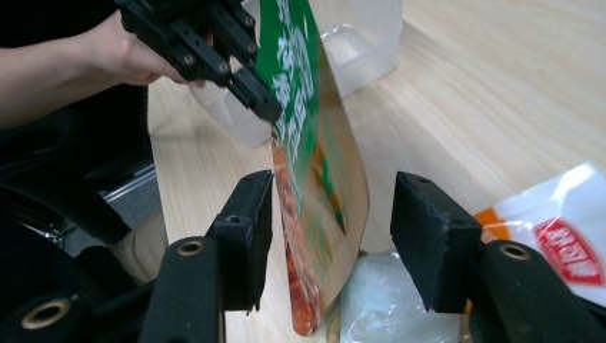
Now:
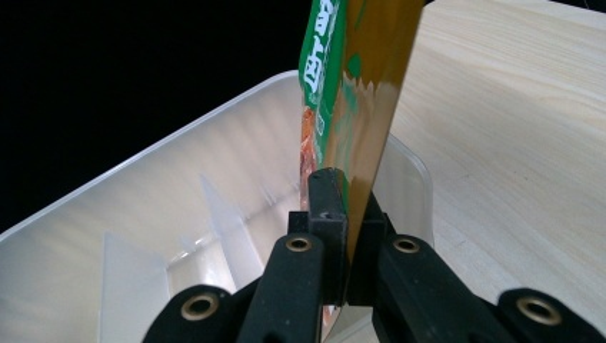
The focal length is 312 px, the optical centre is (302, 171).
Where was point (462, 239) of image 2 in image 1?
[413, 44]
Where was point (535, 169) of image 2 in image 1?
[452, 14]
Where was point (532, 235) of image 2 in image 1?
[445, 38]
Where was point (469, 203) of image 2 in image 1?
[418, 31]
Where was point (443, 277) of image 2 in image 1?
on the gripper
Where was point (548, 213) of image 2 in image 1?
[453, 30]
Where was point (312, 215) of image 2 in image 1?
on the gripper
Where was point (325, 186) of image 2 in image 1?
on the gripper
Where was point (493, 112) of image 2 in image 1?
out of view
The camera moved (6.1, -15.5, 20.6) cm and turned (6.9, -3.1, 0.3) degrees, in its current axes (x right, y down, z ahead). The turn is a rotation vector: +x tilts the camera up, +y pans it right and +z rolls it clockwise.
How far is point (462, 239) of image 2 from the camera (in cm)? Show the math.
In image 1: (413, 44)
Lens distortion: small
With the camera's turn undone = (413, 44) rotated by (-6.9, 3.1, -0.3) degrees = (427, 83)
Disparity in y = 83 - 239 = -156 px
Pixels from centre = 83 - 171 = -88 px
Depth = (focal length * move down - pixels from centre * move ahead) / disparity = (312 * (-15.5) - (-88) * 20.6) / (-156) = (-4836 - (-1812.8)) / (-156) = -3023.2 / (-156) = 19.4 cm
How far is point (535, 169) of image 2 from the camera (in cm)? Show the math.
In image 1: (452, 14)
Lens distortion: small
With the camera's turn undone = (452, 14) rotated by (-6.9, 3.1, -0.3) degrees = (464, 54)
Disparity in y = 54 - 169 = -115 px
Pixels from centre = 54 - 171 = -117 px
Depth = (focal length * move down - pixels from centre * move ahead) / disparity = (312 * (-15.5) - (-117) * 20.6) / (-115) = (-4836 - (-2410.2)) / (-115) = -2425.8 / (-115) = 21.1 cm
